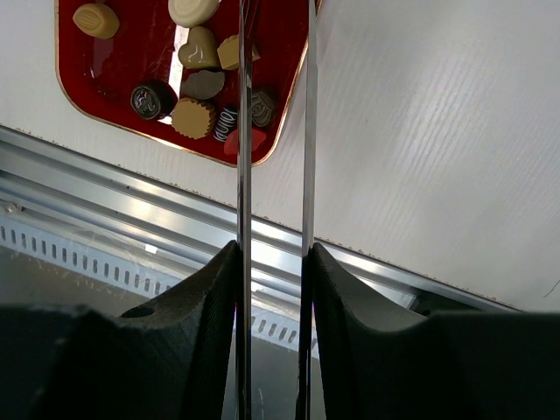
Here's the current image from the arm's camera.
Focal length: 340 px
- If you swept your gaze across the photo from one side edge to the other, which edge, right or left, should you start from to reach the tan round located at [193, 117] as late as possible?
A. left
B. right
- B.
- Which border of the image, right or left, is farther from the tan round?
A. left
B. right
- B.
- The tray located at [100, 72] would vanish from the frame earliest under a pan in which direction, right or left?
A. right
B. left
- A.
